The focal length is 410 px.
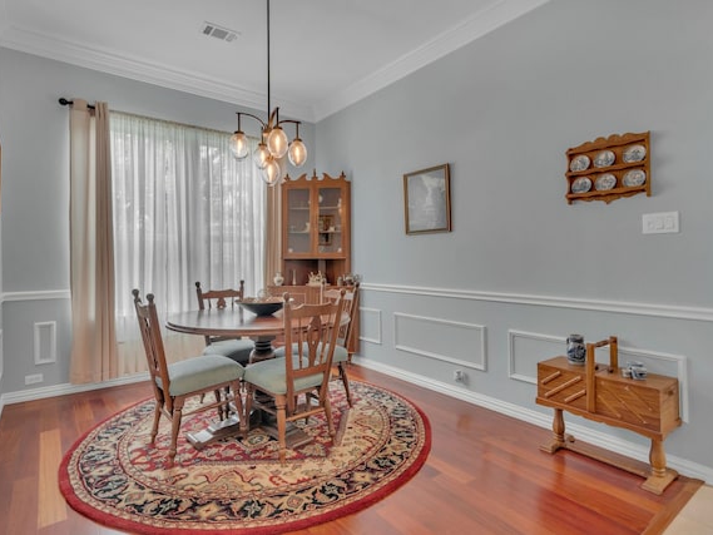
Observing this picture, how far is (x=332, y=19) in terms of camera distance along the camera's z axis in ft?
10.6

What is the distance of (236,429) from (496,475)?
1.66m

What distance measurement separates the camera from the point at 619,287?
2.48 m

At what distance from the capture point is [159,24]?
129 inches

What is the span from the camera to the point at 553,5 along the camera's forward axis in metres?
2.75

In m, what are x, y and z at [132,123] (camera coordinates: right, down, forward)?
(-2.14, -1.37, 3.91)

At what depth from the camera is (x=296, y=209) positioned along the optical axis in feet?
15.4

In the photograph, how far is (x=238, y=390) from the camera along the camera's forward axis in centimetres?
265

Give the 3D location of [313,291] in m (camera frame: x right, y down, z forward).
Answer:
(-0.45, 0.25, 4.36)

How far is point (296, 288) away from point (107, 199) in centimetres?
196

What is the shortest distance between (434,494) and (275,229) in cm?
339

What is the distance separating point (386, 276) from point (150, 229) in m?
2.36

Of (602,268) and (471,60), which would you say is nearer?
(602,268)

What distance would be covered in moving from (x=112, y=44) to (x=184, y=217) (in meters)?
1.60

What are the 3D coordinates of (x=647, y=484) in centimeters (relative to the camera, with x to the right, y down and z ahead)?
(148, 110, 209)

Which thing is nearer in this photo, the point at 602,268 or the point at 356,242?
the point at 602,268

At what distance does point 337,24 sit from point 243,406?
9.99 ft

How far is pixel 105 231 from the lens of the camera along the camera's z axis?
146 inches

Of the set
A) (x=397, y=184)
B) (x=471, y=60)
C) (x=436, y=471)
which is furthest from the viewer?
(x=397, y=184)

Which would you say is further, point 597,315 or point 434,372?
point 434,372

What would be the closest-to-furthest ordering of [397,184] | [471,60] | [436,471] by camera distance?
[436,471]
[471,60]
[397,184]

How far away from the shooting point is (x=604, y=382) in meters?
2.22

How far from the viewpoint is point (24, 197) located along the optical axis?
3417 mm
